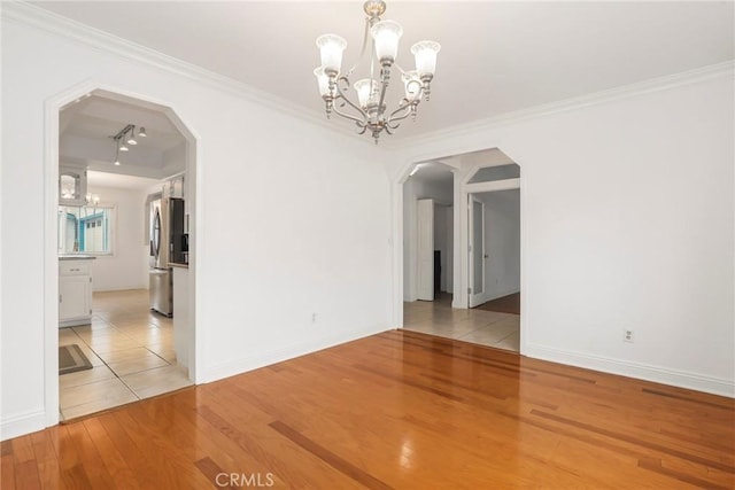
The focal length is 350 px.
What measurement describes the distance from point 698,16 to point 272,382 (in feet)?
13.4

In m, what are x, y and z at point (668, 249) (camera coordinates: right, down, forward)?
(2.69, 0.04, 3.11)

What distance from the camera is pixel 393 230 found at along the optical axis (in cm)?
519

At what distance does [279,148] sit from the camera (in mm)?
3660

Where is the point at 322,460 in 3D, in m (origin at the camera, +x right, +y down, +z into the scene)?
(-0.26, 1.24, 2.00)

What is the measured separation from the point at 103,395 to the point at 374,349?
8.44ft

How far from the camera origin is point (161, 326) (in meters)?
5.13

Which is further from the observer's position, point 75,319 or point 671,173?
point 75,319

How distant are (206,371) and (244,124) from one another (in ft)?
7.55

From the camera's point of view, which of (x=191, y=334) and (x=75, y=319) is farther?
(x=75, y=319)

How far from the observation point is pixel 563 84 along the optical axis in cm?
320

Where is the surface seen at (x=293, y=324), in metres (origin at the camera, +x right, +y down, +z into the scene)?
(-0.81, 0.87, 3.83)

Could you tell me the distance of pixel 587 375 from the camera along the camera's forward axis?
10.9 ft

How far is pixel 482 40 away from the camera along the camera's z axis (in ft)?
8.23

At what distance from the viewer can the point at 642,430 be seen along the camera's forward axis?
2322mm

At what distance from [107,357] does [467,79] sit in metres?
4.56

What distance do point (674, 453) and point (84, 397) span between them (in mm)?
4105

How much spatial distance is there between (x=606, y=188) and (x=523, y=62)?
1541mm

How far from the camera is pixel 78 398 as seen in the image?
271 cm

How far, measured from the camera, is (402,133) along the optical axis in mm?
4656

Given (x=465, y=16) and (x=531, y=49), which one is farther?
(x=531, y=49)

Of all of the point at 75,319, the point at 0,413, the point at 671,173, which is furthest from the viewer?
the point at 75,319

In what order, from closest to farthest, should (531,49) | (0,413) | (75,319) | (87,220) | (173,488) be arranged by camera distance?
(173,488) < (0,413) < (531,49) < (75,319) < (87,220)
